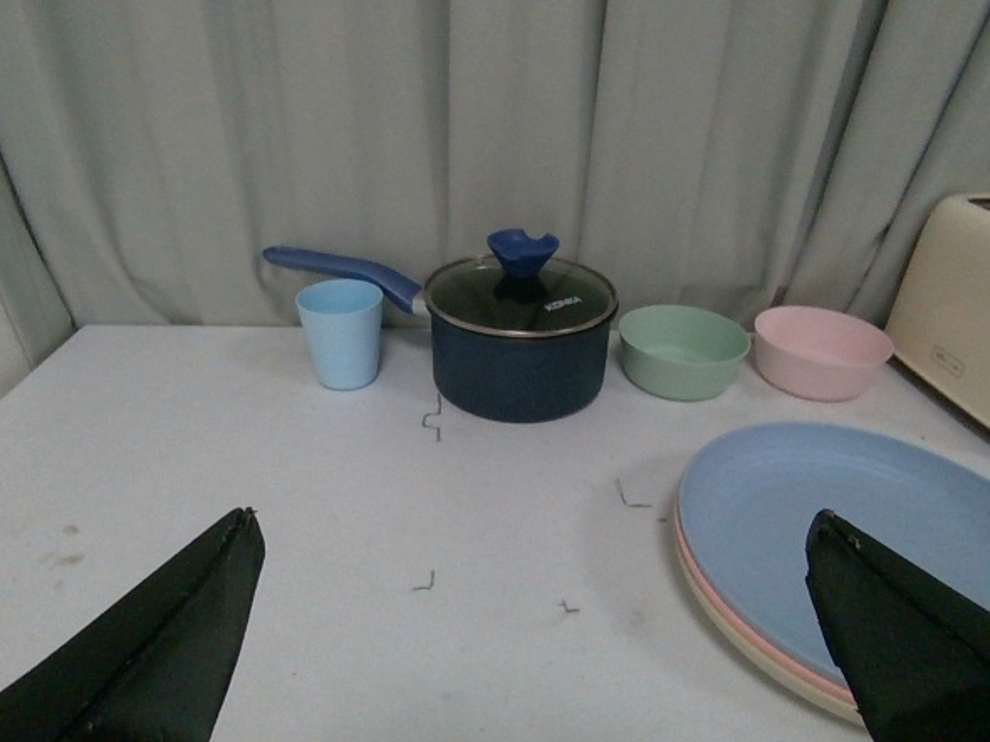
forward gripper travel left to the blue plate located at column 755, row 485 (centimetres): 30
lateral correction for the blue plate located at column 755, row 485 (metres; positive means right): 0.21
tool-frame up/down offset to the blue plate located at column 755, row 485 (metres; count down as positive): 0.24
